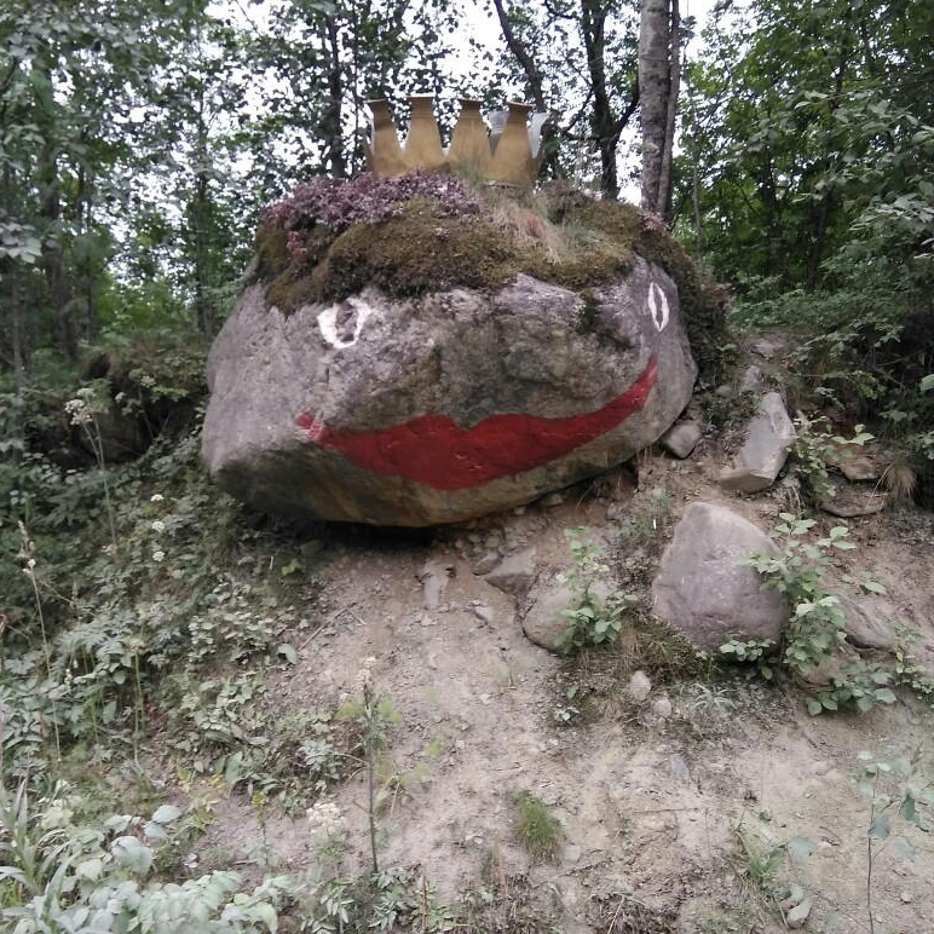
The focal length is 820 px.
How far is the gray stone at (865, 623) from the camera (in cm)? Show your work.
Edges: (841, 595), (894, 651)
Actual span ≈ 34.3 cm
Apparent span = sqrt((894 - 841)^2 + (651 - 595)^2) = 77 px
Distance from the camera = focal length * actual span / apparent span = 820 * 34.3 / 77 = 365.3 cm
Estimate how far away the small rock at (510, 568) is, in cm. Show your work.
Edges: (484, 576), (535, 576)
Actual span ≈ 26.2 cm
Apparent span = 535 - 484 = 51 px
Distance from the camera = focal length * actual span / apparent span = 820 * 26.2 / 51 = 421.3 cm
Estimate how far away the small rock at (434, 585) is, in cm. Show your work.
Edges: (434, 561), (434, 610)
Actual span ≈ 26.2 cm
Apparent span = 610 - 561 = 49 px
Distance from the camera = focal length * actual span / apparent span = 820 * 26.2 / 49 = 438.4 cm
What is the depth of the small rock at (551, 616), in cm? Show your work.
Edges: (561, 582), (538, 646)
Actual span ≈ 32.7 cm
Apparent span = sqrt((561 - 538)^2 + (646 - 582)^2) = 68 px
Distance from the camera = focal length * actual span / apparent span = 820 * 32.7 / 68 = 394.3 cm
